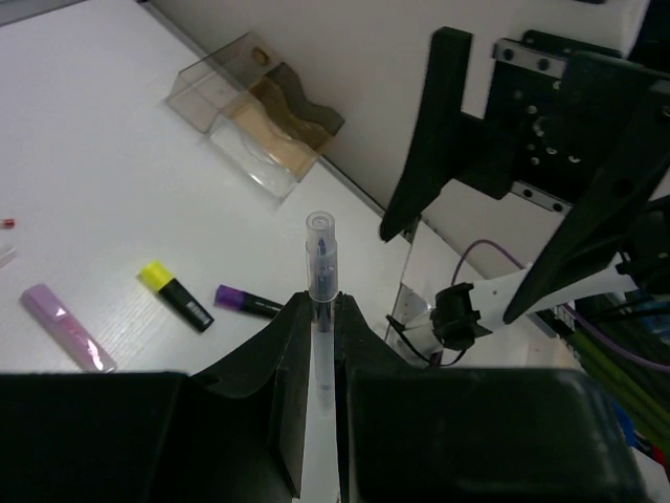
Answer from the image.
What's the distance from my viewpoint to point (575,112)?
A) 35 cm B) 20 cm
B) 20 cm

Looking at this photo, is point (317,450) or point (270,77) farther from where the picture was taken?
A) point (317,450) B) point (270,77)
B) point (270,77)

camera to point (540,68) distance pls
A) 21 cm B) 40 cm
A) 21 cm

Quick sanity check: point (325,469) more than 80 cm out from the camera?
A) No B) Yes
A) No

What distance is point (362,296) from the camera at?
A) 71 cm B) 37 cm
A) 71 cm

What is the true 3D distance from point (362,296) to point (50,346)?
A) 12 cm B) 45 cm C) 23 cm D) 85 cm
B) 45 cm

Report the depth value at point (50,346).
A) 20 cm B) 84 cm C) 9 cm D) 41 cm
D) 41 cm

